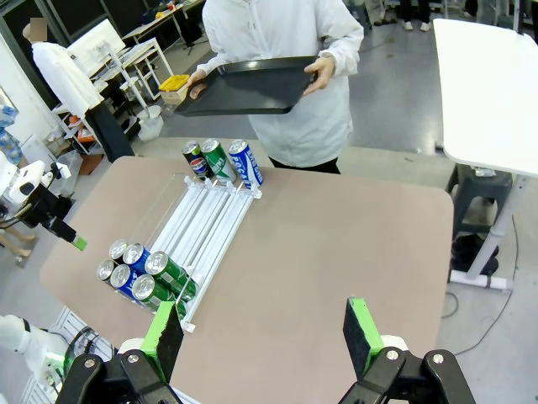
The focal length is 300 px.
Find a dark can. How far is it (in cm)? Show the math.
Position in the image: (191, 151)
Opposite edges: (187, 142), (205, 178)
Size in the image = sqrt((205 - 187)^2 + (178 - 142)^2) = 40 px
Actual size ≈ 11.0 cm
Depth = focal length * actual size / size in the image = 300 * 11.0 / 40 = 82.5 cm
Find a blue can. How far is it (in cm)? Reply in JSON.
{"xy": [135, 256], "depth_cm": 56.7}
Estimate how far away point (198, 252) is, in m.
0.708
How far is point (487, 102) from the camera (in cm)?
77.0
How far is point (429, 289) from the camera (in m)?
0.507
